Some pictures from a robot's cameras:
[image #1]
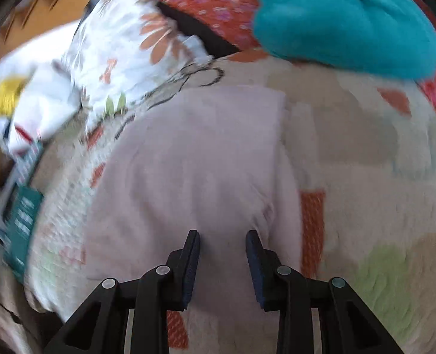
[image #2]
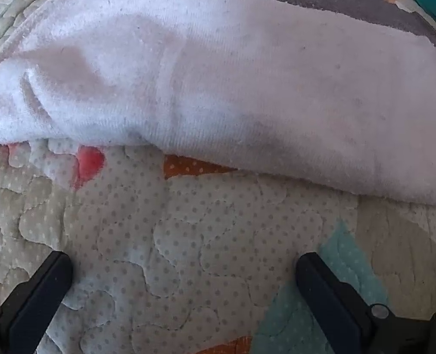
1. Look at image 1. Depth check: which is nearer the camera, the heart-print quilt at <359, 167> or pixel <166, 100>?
heart-print quilt at <359, 167>
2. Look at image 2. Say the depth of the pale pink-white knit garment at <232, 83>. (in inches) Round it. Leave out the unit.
4
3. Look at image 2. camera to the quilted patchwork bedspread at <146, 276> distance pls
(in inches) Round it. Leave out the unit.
4
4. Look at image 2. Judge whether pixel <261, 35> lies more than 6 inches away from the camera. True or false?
false
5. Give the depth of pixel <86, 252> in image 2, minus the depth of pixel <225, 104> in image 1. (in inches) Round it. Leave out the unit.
-4
